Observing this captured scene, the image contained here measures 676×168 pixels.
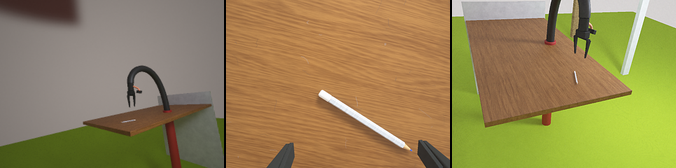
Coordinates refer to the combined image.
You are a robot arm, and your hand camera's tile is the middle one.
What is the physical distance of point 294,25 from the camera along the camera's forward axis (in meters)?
0.221

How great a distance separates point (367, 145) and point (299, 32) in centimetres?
16.5

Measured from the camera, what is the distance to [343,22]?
223 millimetres

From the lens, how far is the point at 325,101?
24.7cm

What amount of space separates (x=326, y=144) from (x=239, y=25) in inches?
6.71

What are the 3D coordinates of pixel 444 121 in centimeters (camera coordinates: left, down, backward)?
(-13.7, 4.7, -26.3)

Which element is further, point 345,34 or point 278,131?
point 278,131

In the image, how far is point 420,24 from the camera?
22.8 cm

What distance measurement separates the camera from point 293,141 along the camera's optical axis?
259 mm

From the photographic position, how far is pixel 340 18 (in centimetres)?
22.1

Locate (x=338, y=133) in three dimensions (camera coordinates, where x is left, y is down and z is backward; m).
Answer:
(0.000, 0.063, -0.260)

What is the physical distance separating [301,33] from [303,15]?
18 mm

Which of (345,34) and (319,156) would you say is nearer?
(345,34)

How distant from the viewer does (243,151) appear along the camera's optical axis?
259 mm

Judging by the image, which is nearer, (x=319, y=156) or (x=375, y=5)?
(x=375, y=5)

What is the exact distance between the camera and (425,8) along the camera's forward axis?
0.223 metres

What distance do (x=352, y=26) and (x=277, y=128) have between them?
15.0cm
